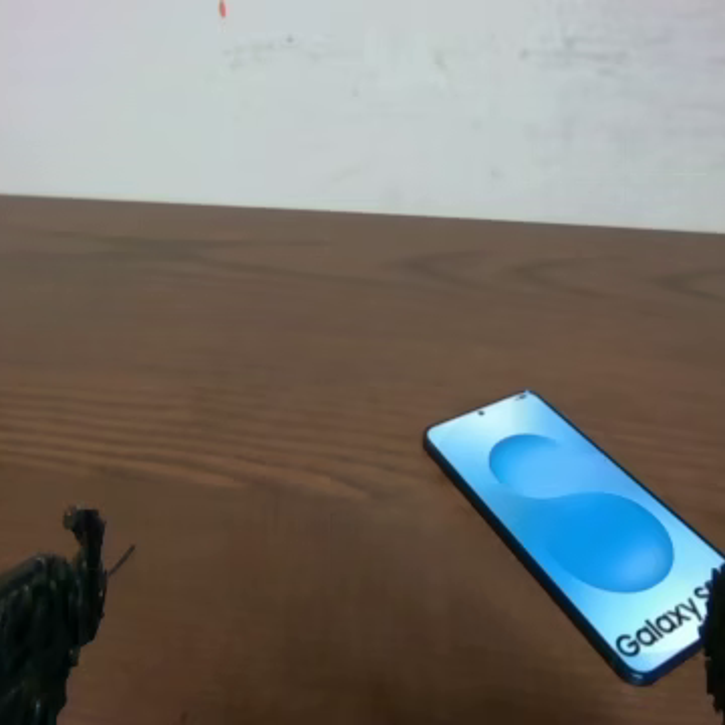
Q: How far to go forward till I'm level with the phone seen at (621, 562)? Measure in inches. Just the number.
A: 5.5
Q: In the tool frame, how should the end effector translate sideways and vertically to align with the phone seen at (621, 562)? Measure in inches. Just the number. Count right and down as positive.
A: [3.7, 4.9]
